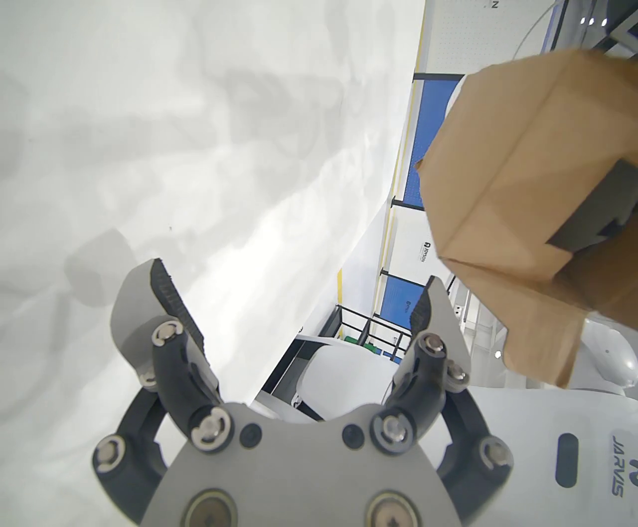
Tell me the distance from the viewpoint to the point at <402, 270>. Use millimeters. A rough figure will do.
about 3781 millimeters
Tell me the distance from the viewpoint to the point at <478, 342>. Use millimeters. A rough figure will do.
about 4280 millimeters
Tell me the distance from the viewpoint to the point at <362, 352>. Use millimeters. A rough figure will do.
about 554 millimeters
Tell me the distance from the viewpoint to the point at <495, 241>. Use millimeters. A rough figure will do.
about 92 millimeters
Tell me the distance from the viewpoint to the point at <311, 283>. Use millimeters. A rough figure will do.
about 379 millimeters
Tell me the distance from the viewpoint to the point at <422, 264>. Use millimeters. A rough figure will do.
about 3543 millimeters
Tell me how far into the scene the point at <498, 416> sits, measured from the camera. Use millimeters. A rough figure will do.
about 347 millimeters
